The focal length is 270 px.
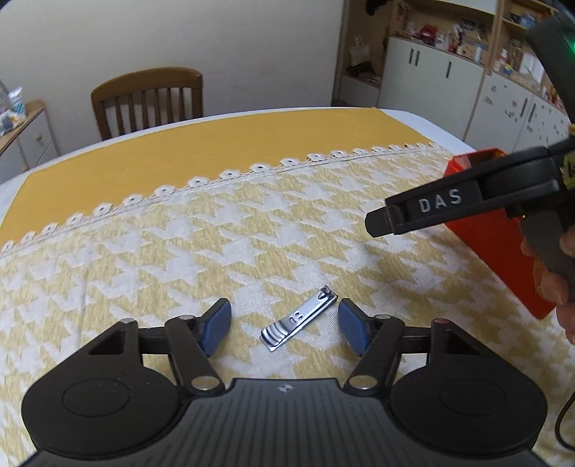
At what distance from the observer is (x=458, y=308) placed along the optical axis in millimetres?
175

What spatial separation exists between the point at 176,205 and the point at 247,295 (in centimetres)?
12.0

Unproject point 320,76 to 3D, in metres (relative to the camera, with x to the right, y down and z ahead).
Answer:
(0.172, -0.781, 1.115)

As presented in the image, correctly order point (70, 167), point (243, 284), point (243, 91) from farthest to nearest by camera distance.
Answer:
1. point (243, 91)
2. point (70, 167)
3. point (243, 284)

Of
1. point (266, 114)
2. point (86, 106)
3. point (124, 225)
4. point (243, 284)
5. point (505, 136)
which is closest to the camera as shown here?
point (243, 284)

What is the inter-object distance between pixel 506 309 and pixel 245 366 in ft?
0.729

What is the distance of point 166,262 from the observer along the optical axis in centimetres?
19.2

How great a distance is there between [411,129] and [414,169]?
0.176 meters

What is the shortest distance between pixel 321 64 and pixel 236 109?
0.464m

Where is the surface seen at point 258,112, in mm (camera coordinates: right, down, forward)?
(-44, -217, 424)

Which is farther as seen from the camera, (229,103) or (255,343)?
(229,103)

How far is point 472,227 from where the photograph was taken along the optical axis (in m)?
0.216

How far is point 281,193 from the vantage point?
0.260 meters

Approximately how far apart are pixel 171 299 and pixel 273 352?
7.8 centimetres

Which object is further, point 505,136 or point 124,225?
point 505,136

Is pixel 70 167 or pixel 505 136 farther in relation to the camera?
pixel 505 136

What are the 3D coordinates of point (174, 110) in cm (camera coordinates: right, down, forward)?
(-40.0, -46.8, 83.7)

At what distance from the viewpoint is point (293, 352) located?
0.151 metres

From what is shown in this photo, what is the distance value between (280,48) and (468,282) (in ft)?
3.766

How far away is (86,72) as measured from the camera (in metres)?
0.629

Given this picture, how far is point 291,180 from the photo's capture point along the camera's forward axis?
0.276 m

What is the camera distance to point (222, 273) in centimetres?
18.9

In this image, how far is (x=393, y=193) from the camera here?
27.6cm
